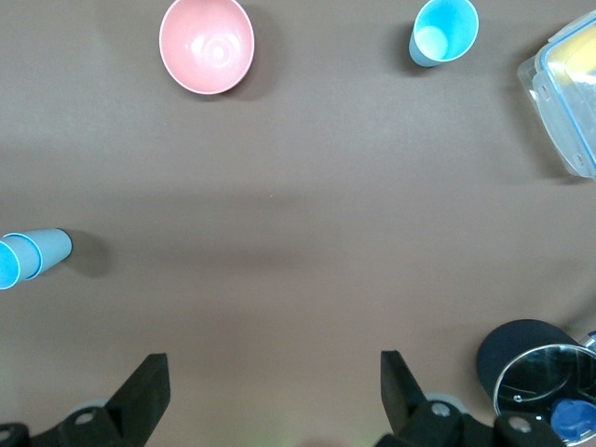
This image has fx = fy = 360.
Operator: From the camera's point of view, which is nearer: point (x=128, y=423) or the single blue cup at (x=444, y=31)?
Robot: Point (x=128, y=423) is closer to the camera.
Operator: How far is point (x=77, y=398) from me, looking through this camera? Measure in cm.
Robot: About 70.0 cm from the camera.
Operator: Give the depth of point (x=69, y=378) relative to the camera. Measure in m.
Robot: Roughly 0.691 m.
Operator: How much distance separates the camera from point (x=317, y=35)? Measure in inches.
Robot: It's about 20.7 in away.
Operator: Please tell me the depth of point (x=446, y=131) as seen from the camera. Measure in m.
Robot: 0.537 m from the camera.
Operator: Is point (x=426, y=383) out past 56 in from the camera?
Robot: no
